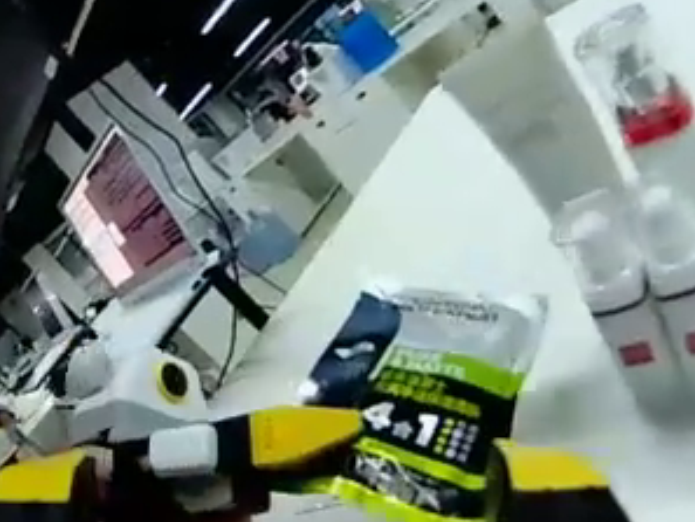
the green sachet near [438, 415] depth estimate: 20.3 cm
the point at [548, 382] depth: 27.6 cm
camera range to the point at [607, 33]: 17.2 cm
farther item, the point at [415, 85] vs the point at [186, 455]: The point at [415, 85]
depth of the point at [523, 87]: 20.0 cm
range to the point at [349, 361]: 24.7 cm
camera depth of the point at [216, 183]: 396.5 cm
